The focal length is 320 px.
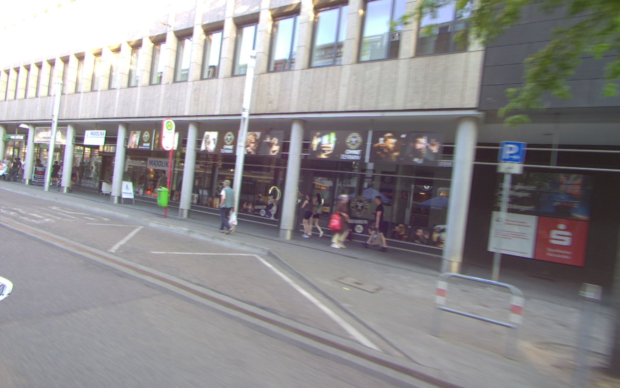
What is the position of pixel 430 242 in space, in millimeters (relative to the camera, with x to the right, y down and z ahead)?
(4227, 1340, 11276)

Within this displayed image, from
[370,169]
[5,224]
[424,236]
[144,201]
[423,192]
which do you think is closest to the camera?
[5,224]

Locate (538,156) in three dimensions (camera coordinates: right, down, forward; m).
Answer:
(6.89, -1.33, 9.65)

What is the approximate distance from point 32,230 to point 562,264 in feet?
47.5

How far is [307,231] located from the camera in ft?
38.2

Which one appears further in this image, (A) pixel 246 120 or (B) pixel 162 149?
(B) pixel 162 149

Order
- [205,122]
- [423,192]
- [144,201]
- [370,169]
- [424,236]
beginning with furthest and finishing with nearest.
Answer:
[144,201] → [423,192] → [370,169] → [205,122] → [424,236]

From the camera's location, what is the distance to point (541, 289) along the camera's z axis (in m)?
7.77

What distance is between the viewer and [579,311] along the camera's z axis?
6.20 meters

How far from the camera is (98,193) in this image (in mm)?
22071

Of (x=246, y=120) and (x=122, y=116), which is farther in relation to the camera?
(x=122, y=116)

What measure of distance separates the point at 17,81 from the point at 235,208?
23.3m

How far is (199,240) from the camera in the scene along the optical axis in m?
9.15

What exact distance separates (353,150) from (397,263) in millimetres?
3356

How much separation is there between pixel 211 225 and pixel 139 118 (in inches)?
253

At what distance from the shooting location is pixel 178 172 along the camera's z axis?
18.4m

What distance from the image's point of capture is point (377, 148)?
9.13 metres

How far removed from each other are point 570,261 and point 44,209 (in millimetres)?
17372

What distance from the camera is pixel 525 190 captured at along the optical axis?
9.78m

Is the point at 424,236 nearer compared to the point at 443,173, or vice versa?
the point at 424,236

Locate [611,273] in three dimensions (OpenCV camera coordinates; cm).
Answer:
(823, 185, 873)

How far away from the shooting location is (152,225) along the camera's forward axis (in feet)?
34.0

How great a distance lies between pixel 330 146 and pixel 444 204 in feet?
26.1
